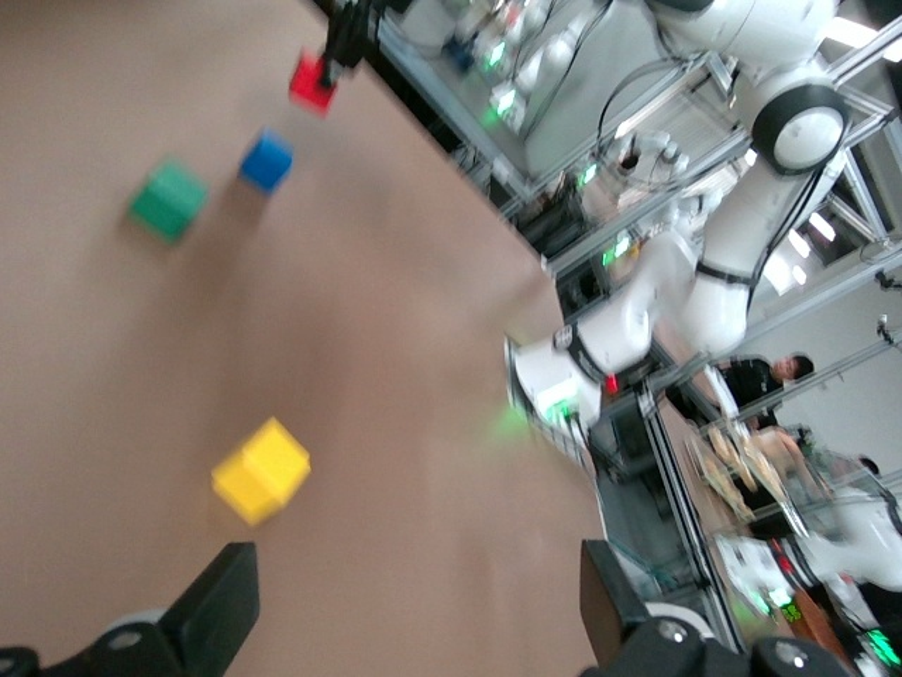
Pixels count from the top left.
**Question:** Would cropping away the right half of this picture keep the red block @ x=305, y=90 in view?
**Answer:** yes

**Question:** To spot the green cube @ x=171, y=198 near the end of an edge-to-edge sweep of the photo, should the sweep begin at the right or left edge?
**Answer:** right

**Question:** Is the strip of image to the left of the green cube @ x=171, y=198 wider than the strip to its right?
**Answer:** no

